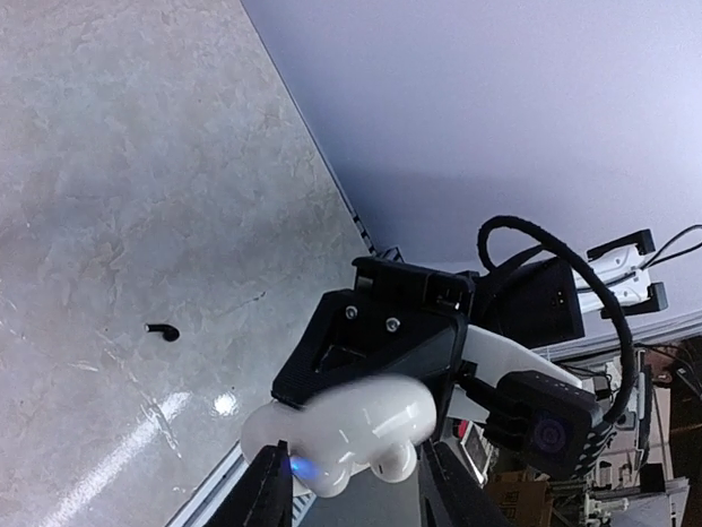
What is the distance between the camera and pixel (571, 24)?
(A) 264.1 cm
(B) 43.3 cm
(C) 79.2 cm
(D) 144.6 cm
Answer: B
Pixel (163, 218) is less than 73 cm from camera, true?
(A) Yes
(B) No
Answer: A
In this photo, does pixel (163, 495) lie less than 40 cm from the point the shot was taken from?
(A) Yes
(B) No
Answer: A
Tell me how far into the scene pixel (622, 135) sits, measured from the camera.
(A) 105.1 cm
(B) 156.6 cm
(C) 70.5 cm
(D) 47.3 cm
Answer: D
